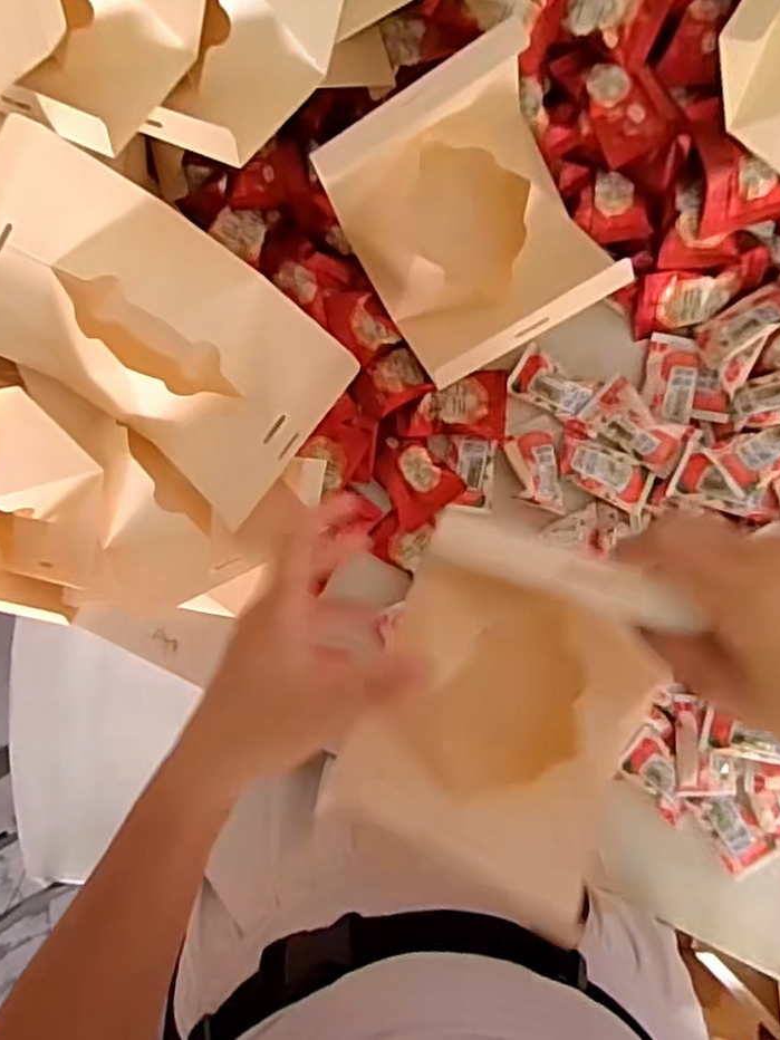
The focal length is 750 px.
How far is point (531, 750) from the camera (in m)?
0.305
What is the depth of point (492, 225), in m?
0.416
